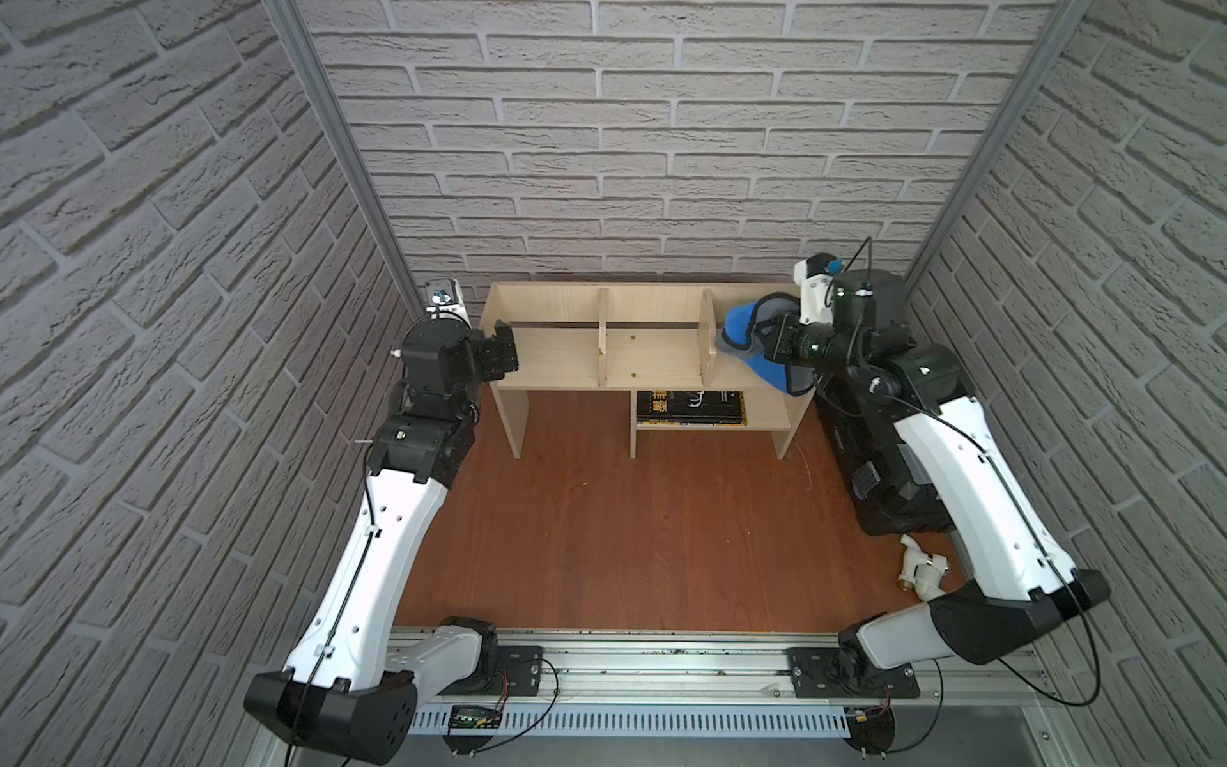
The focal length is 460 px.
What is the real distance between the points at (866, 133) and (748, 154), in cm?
21.4
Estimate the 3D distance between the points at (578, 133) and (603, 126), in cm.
4.9
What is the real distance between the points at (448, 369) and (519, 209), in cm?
61.5
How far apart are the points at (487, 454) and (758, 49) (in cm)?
90.7
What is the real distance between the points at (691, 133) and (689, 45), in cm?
13.7
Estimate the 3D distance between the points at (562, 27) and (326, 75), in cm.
41.3
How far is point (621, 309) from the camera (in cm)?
85.8
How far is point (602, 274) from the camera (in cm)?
110.8
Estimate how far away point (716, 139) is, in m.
0.869
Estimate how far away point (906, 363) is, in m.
0.458
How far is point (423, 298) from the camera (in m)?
1.157
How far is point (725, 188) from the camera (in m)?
0.942
